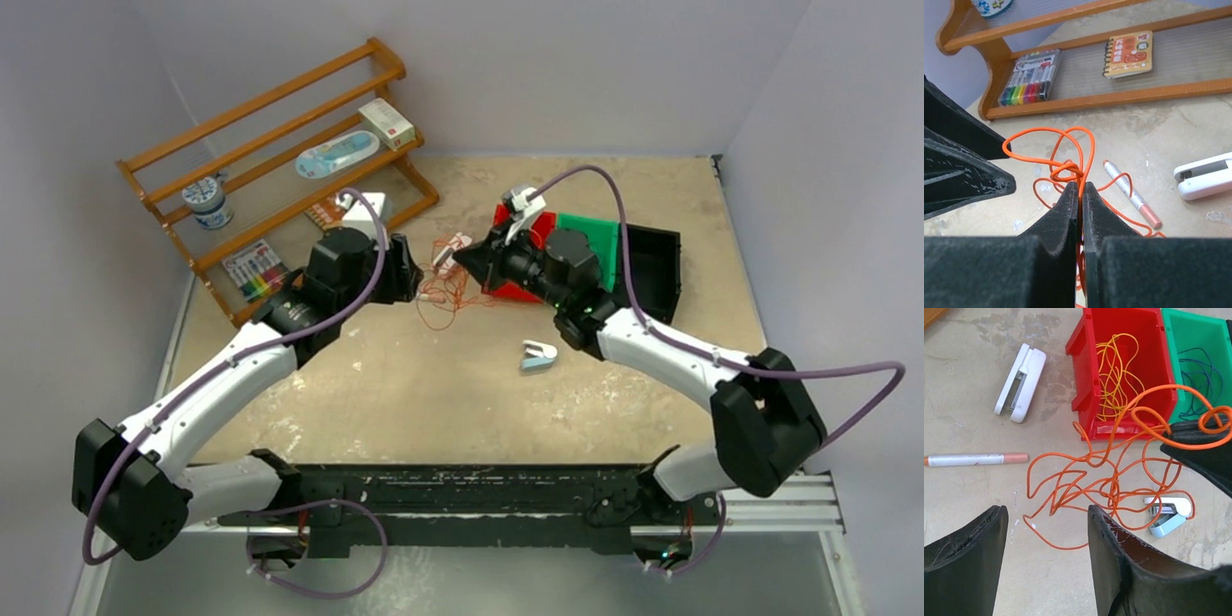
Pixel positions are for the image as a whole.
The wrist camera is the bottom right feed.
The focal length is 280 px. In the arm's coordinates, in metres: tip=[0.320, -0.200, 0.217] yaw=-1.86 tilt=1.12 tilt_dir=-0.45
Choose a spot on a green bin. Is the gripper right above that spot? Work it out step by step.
Green bin: at (1198, 330)
Where the gripper would land: (1002, 527)
Gap right in the image ≈ 0.272 m
Gap up in the image ≈ 0.296 m
Image right, in the arm's axes = (cos(yaw), sin(yaw)) = (cos(-1.86), sin(-1.86)) = (-0.285, -0.958)
Image up, in the arm's axes = (-sin(yaw), cos(yaw)) = (0.958, -0.285)
Move = gap right × image right + gap up × image up = 0.272 × (-0.285, -0.958) + 0.296 × (0.958, -0.285) = (0.206, -0.345) m
New position = tip + move = (0.320, -0.200) + (0.206, -0.345) = (0.526, -0.545) m
Distance to move = √(0.206² + (-0.345)²) = 0.402 m
Lined up (within 0.02 m)? 0.402 ≥ 0.02, so no
